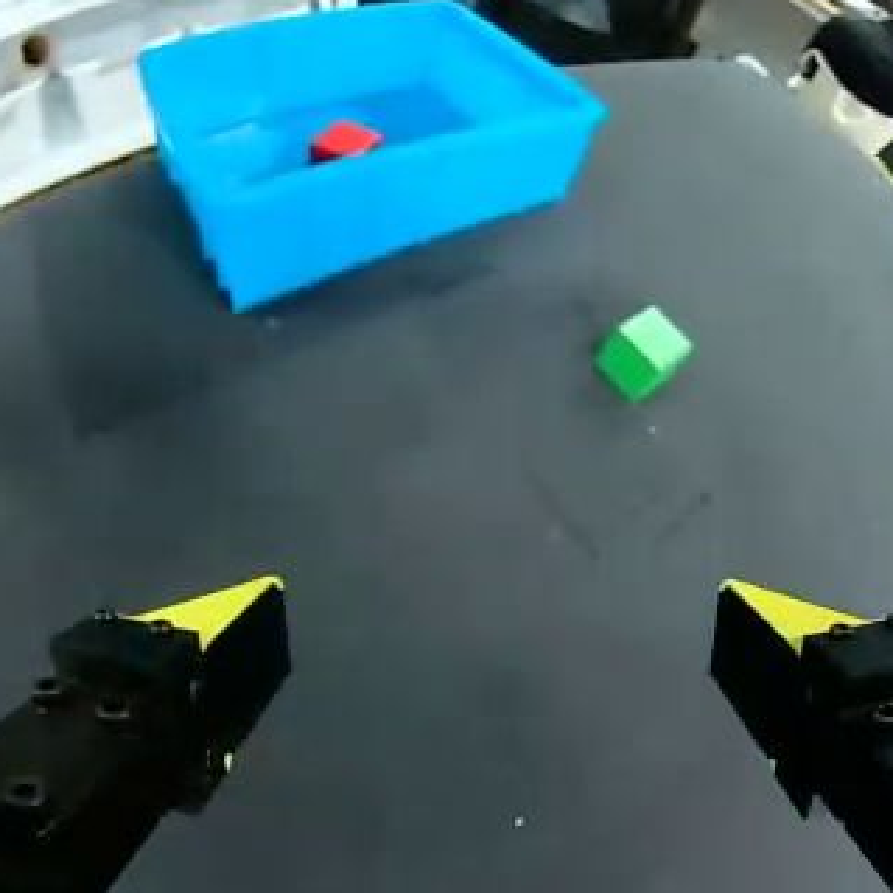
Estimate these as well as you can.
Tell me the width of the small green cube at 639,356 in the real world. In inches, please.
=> 1.7in.
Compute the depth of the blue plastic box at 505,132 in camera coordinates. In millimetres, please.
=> 277mm.
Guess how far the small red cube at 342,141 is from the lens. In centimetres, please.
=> 30.1cm.
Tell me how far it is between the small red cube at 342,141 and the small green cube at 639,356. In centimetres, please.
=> 19.6cm.
